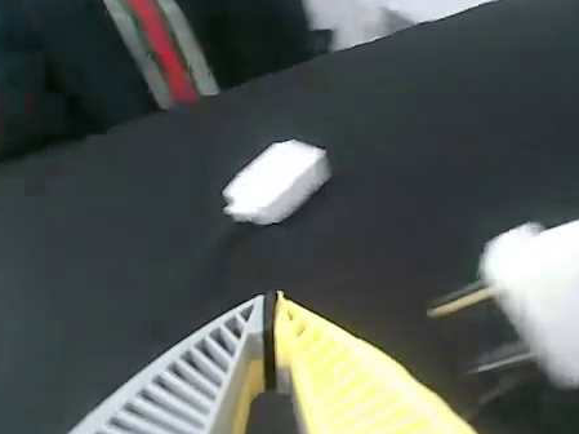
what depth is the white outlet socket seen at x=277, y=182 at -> 12.4 inches
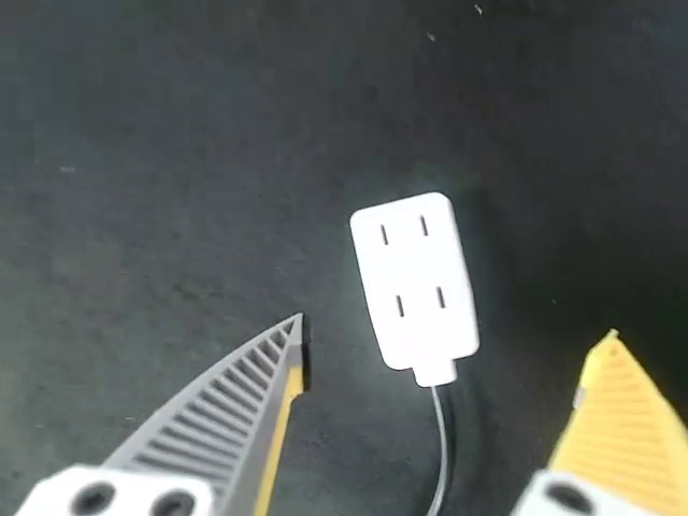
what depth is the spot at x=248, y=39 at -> 6.9 inches
